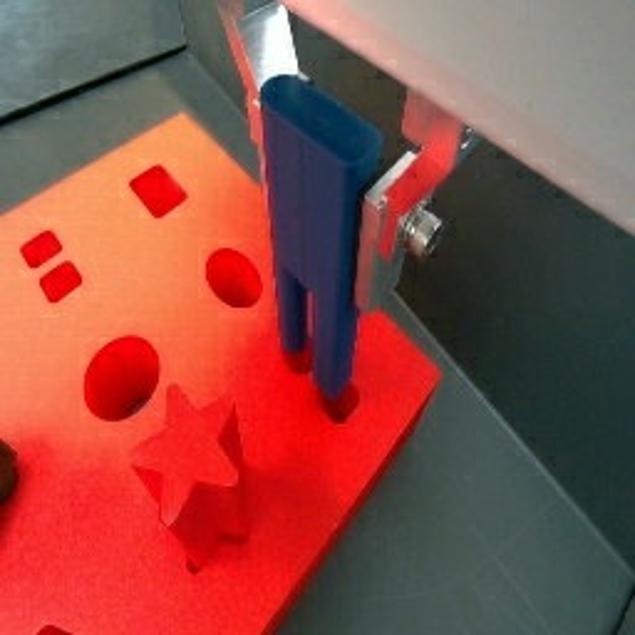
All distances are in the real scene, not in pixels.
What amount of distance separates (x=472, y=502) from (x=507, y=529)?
0.021m

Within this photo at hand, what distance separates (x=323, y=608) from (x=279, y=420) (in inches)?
3.02

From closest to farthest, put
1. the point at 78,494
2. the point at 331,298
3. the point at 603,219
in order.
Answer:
the point at 331,298 → the point at 78,494 → the point at 603,219

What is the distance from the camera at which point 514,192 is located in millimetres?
210

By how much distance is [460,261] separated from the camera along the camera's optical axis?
0.796ft

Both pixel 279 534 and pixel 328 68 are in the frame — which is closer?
pixel 279 534

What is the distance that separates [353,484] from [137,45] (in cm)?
39.3

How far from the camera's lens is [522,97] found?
6.4 centimetres

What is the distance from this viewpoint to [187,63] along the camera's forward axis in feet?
1.321

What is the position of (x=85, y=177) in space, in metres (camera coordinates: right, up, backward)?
(-0.145, 0.068, -0.247)

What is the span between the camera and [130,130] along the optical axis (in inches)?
13.74

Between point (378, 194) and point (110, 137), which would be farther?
point (110, 137)

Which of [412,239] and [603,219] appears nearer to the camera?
[412,239]

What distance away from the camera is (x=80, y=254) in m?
0.219

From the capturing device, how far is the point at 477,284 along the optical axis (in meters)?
0.238

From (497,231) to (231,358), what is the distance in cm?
15.9

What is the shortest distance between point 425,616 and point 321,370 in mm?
111

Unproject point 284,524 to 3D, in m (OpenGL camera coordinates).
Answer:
(-0.011, -0.065, -0.162)

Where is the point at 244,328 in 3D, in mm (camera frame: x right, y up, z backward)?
(-34, -4, -203)

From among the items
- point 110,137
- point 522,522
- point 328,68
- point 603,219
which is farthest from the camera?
point 110,137

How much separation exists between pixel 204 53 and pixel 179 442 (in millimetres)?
360

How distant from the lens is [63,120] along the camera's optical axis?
35.1 centimetres

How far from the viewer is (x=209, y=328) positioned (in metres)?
0.201
